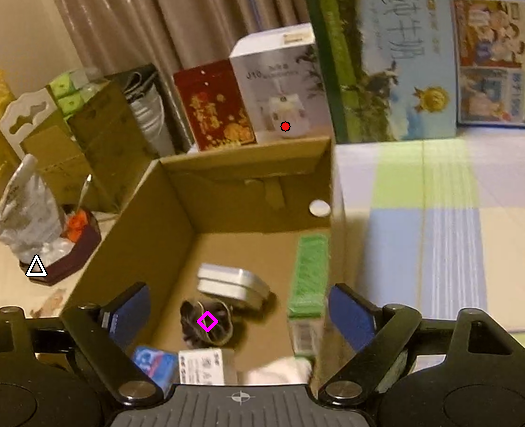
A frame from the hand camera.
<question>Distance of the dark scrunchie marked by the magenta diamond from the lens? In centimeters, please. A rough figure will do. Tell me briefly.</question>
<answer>Approximately 32 cm.</answer>
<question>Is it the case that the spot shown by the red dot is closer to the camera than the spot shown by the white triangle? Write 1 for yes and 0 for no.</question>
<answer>1</answer>
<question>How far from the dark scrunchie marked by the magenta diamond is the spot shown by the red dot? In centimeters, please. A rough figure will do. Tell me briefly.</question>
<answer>The distance is about 35 cm.</answer>
